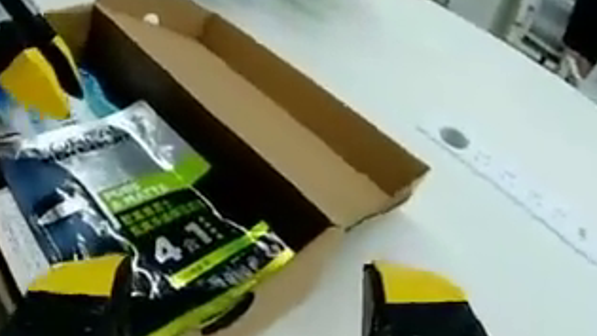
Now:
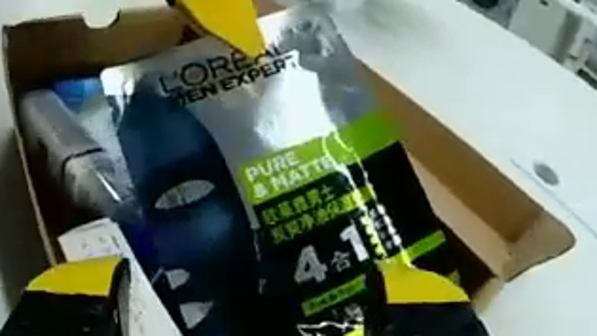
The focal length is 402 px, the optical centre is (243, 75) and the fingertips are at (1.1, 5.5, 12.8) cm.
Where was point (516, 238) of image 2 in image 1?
[394, 191]
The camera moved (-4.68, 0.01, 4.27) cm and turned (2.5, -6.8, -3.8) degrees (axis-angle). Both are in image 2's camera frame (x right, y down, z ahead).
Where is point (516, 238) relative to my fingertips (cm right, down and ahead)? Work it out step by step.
Same point in image 1: (394, 191)
Lens distortion: too large to triangulate
Depth ≈ 23.8 cm
Right of the camera ≈ 21.0 cm
Down from the camera ≈ 12.5 cm
From the fingertips = (right, down, depth) − fingertips = (21.0, 12.5, 23.8) − (1.1, 5.5, 12.8) = (19.9, 7.0, 11.0) cm
Would the fingertips close on that exact spot? no
